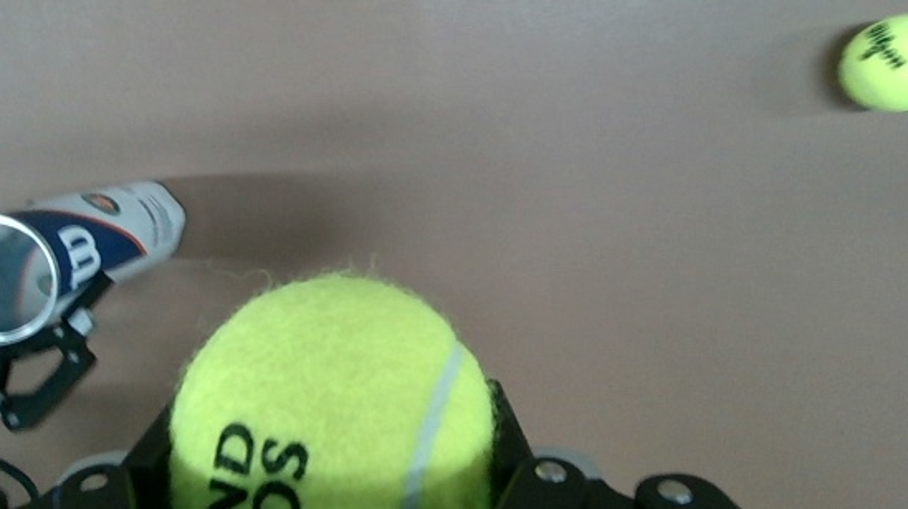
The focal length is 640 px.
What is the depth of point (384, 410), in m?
0.109
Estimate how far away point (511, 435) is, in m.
0.127
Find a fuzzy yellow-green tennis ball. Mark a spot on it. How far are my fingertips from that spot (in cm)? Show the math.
Where the fingertips would meet: at (340, 405), depth ≈ 16.4 cm
Fuzzy yellow-green tennis ball: at (333, 422), depth ≈ 10.7 cm
Forward = object depth − fingertip depth = 10.7 − 16.4 = -5.7 cm
Right of the fingertips ≈ 0.3 cm
Down from the fingertips ≈ -1.8 cm
Distance = √(forward² + right² + down²) = √((-5.7)² + 0.3² + (-1.8)²) = 6.0 cm
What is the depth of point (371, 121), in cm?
53.3
